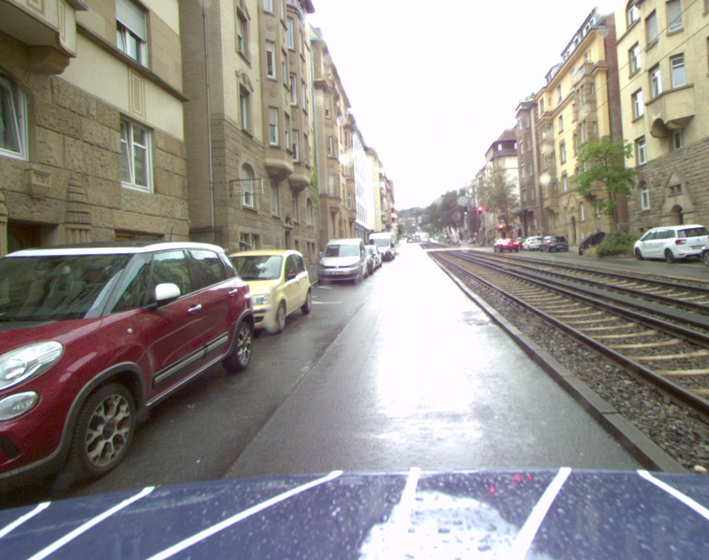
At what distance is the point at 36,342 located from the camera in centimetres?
353

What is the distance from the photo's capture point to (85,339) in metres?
3.60

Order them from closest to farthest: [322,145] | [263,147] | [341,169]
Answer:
[263,147] → [322,145] → [341,169]

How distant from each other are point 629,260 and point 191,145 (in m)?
21.6

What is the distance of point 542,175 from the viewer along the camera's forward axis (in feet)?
173

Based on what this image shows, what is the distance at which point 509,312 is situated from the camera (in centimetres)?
979

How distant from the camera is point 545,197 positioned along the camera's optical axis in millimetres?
48404

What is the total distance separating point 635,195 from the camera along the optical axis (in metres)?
29.3

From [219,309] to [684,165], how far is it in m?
28.5

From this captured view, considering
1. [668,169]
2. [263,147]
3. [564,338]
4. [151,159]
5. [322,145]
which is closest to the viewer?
[564,338]

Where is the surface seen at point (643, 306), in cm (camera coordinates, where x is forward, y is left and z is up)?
(939, -666, -61)

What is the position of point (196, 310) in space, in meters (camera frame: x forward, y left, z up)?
(4.94, 1.58, -0.30)

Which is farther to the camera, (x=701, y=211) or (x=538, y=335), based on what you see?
(x=701, y=211)

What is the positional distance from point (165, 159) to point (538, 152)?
50.6 meters

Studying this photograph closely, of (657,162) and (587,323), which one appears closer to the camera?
(587,323)

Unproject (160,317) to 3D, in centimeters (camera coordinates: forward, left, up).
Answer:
(405, 159, -30)

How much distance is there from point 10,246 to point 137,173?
4.37 m

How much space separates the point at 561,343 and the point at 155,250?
10.7 meters

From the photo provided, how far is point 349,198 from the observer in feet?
155

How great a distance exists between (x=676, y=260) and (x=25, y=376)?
2197 cm

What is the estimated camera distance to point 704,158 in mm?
21456

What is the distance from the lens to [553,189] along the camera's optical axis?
151 feet

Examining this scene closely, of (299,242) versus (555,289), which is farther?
(299,242)
